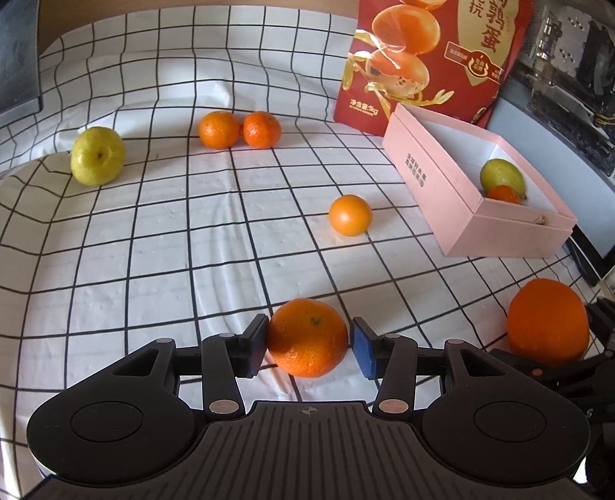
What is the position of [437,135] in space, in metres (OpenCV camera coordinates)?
(0.178, -0.163, 0.343)

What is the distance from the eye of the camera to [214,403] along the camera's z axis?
0.204 feet

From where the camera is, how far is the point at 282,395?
14.2 cm

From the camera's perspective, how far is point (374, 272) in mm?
210

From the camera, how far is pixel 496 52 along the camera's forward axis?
0.263 metres

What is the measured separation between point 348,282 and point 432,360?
0.117 meters

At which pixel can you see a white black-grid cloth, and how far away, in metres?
(162, 246), 0.193 metres

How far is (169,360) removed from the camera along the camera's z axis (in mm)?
76

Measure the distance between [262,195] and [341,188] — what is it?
0.078 meters

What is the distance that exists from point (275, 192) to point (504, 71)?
15.41 inches

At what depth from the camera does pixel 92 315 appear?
147 mm

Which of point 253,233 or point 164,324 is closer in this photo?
point 164,324

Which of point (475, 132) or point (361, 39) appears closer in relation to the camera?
point (361, 39)

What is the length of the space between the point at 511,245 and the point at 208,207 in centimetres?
29.0

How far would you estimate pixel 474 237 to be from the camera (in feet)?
0.722

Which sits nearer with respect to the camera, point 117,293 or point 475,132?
point 117,293

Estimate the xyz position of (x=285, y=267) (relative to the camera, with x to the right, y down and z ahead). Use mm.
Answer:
(-15, 9, 201)

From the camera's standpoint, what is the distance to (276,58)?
0.334m
